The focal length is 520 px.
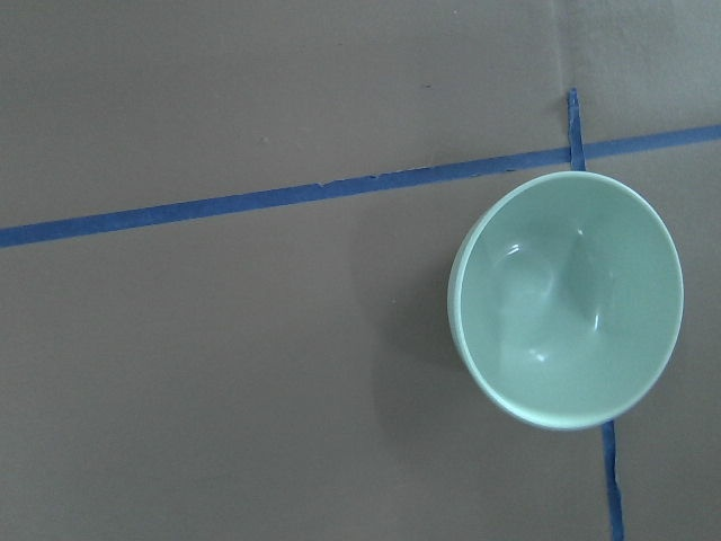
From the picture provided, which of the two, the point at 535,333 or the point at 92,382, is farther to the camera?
the point at 535,333

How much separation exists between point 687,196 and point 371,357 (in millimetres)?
238

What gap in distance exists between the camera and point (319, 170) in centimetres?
30.1

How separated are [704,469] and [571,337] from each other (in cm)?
15.8

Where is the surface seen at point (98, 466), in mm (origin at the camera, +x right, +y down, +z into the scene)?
(-144, 106, 288)

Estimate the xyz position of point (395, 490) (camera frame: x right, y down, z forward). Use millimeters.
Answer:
(21, 133, 320)

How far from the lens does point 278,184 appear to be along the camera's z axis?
297 millimetres

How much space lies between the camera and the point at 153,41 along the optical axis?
0.922 feet

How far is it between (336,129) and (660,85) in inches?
8.54

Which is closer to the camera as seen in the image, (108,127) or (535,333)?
(108,127)

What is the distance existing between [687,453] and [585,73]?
26.4cm

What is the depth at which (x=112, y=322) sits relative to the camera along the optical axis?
0.285 meters

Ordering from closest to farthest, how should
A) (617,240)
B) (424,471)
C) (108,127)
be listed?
(108,127) → (617,240) → (424,471)

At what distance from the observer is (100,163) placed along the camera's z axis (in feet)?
0.915

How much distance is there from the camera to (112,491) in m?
0.290

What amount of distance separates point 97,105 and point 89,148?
23 millimetres

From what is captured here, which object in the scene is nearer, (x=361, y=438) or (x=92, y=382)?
(x=92, y=382)

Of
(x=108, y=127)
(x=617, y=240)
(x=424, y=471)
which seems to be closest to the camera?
(x=108, y=127)

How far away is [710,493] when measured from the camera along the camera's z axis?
14.33 inches

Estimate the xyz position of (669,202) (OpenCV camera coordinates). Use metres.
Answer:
(0.204, -0.047, 0.346)

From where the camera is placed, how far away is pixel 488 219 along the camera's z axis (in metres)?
0.265

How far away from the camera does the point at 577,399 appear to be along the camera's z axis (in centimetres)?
29.3

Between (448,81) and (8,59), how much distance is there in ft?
0.781
